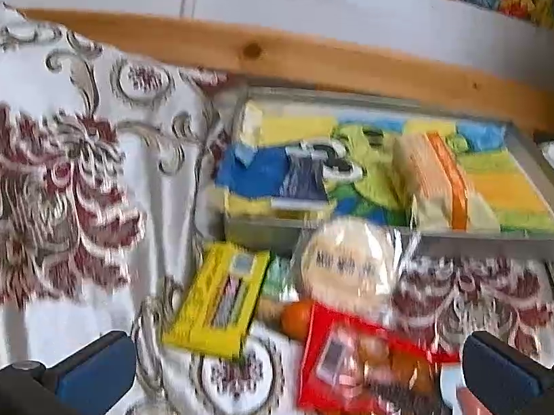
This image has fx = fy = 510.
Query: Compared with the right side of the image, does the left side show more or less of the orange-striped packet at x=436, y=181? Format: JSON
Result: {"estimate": "less"}
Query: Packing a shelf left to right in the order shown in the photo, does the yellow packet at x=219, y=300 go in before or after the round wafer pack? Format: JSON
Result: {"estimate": "before"}
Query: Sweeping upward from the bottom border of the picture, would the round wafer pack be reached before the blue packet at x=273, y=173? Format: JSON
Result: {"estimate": "yes"}
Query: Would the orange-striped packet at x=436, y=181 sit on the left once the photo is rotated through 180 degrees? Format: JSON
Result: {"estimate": "yes"}
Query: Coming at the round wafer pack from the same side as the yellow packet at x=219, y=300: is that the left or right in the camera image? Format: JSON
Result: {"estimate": "left"}
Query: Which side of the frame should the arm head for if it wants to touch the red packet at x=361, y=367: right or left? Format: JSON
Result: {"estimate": "right"}
